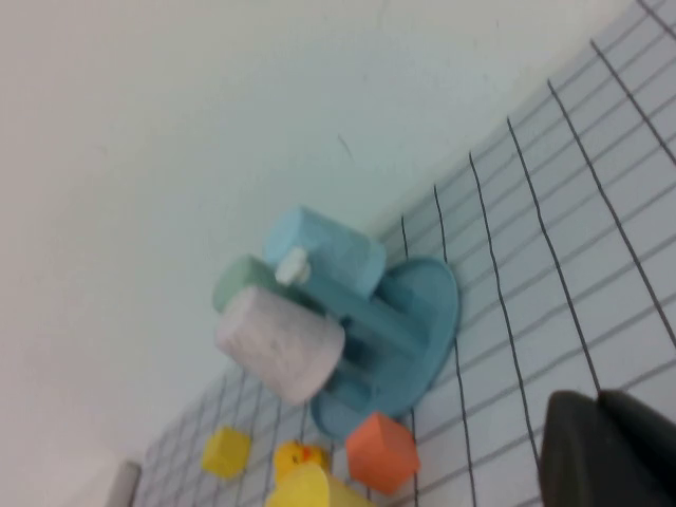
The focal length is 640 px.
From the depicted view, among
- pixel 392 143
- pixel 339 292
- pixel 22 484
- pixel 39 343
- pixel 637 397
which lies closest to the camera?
pixel 637 397

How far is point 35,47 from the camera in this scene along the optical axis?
52.8cm

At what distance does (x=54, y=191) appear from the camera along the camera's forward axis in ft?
2.020

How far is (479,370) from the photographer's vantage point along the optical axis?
40.4 centimetres

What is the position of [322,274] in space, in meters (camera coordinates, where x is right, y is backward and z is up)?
(-0.005, -0.441, -0.009)

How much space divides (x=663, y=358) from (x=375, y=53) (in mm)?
327

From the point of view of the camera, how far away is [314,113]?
1.816 ft

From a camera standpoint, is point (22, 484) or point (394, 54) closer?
point (394, 54)

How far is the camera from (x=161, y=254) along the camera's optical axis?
2.155 ft

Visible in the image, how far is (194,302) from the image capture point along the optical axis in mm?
696

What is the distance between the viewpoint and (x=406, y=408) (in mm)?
432

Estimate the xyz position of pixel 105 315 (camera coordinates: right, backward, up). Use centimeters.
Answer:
(-24.9, -71.3, -6.0)

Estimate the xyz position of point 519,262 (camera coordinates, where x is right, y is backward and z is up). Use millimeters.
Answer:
(127, -430, -1)

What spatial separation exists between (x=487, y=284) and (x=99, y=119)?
36.5 centimetres

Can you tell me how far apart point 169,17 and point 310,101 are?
0.425ft

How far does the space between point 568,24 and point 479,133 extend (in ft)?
0.352

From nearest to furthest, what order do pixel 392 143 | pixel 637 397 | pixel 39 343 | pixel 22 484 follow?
pixel 637 397
pixel 392 143
pixel 39 343
pixel 22 484

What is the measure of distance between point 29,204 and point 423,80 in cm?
39.2

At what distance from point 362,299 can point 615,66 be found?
249 millimetres

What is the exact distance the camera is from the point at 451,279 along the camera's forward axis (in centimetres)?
46.8

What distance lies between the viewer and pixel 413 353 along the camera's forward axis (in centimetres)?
45.1

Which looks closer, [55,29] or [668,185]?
[668,185]

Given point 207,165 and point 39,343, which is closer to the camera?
point 207,165
